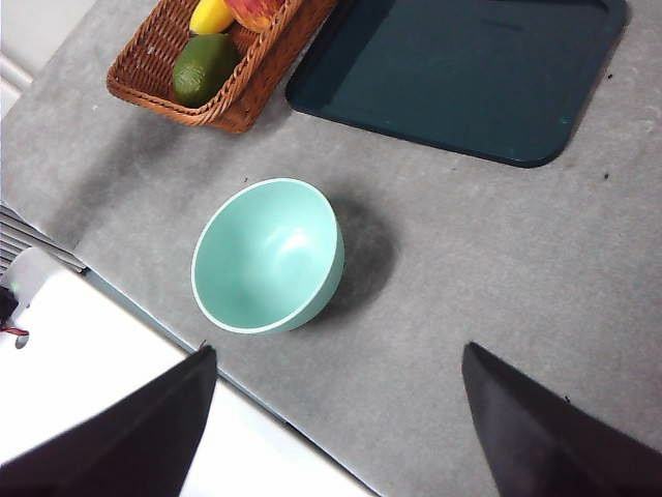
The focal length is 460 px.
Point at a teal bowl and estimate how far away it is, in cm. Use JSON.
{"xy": [270, 253], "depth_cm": 39.1}
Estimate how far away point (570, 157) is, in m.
0.330
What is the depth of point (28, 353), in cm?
46.2
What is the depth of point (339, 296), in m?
0.359
